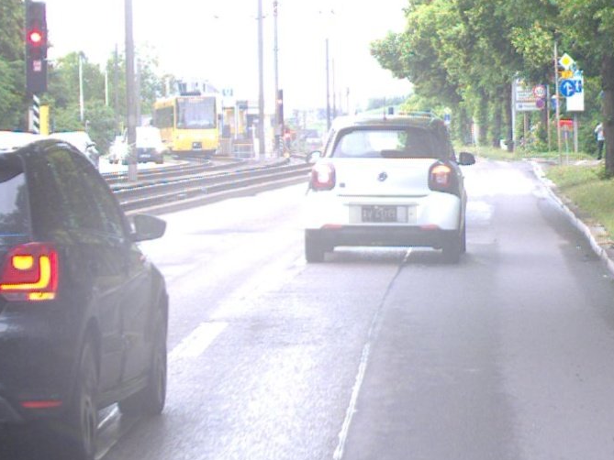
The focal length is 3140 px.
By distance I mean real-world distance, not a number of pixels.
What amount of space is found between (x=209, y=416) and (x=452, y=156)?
16066 millimetres

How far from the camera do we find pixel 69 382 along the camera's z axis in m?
12.3

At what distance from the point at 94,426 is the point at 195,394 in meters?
4.39

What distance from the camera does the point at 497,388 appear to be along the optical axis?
1784cm

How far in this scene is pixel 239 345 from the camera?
20.6 metres

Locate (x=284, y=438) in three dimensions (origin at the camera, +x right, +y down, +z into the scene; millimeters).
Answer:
(-103, 988, 15025)

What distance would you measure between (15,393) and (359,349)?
821 centimetres

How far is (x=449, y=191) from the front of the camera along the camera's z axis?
3166 cm

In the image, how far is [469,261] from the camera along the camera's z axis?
31952mm

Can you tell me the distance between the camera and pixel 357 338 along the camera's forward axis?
21.0 metres

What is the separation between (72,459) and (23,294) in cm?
68

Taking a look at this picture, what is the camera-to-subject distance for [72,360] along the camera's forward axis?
12.2 m

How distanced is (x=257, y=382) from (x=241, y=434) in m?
2.73

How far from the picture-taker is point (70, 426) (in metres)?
12.2

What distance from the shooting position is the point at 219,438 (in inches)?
584

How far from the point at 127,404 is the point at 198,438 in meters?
2.86

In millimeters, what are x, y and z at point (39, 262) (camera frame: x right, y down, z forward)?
(-1034, 123, 12243)

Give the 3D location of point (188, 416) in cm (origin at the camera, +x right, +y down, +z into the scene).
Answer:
(-59, 93, 1584)
